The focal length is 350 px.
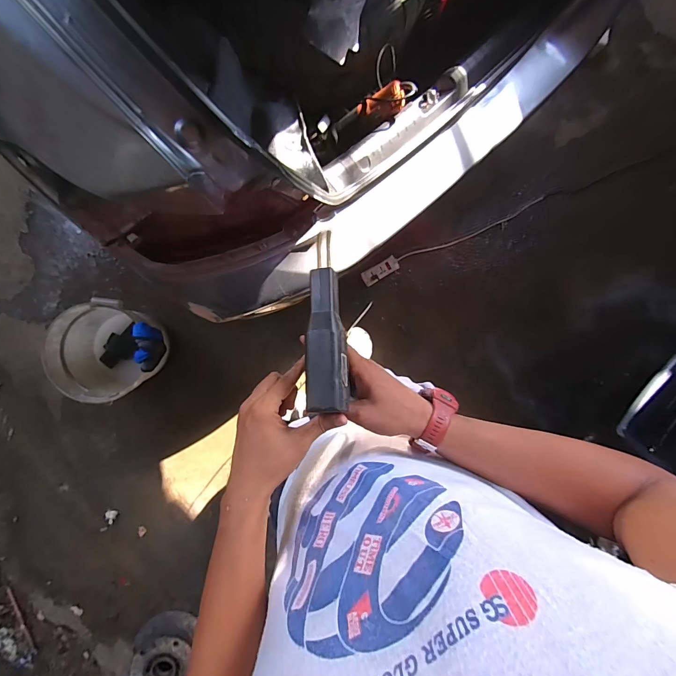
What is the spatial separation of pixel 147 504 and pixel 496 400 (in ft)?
4.98

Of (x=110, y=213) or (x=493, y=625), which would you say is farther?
(x=110, y=213)

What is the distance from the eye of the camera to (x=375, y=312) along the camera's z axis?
4.827ft

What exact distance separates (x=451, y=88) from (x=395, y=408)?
805mm

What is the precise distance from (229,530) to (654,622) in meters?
0.34

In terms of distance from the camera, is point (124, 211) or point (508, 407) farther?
point (508, 407)

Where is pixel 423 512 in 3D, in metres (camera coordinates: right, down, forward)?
(0.072, 0.148, 0.305)

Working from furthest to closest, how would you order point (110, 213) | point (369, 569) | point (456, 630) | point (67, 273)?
point (67, 273)
point (110, 213)
point (369, 569)
point (456, 630)

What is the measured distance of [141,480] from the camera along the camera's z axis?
1.39 metres

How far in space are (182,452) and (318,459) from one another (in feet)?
3.78

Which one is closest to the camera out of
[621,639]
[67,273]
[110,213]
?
[621,639]

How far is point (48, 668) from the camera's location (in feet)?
4.42

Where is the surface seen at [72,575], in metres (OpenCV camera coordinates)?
(-1.052, 0.933, 1.362)

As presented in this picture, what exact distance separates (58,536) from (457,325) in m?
1.83

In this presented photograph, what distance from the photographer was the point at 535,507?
381 mm

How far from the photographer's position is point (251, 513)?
1.212ft

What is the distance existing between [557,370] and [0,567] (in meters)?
2.31

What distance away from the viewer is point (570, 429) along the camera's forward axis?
139.8 cm

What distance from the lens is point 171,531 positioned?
1397 mm

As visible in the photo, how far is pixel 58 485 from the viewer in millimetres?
1349

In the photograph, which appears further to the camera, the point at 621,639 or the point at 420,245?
the point at 420,245

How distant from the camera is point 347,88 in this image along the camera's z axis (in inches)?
31.40

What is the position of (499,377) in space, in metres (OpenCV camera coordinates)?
(0.702, 0.170, 1.557)
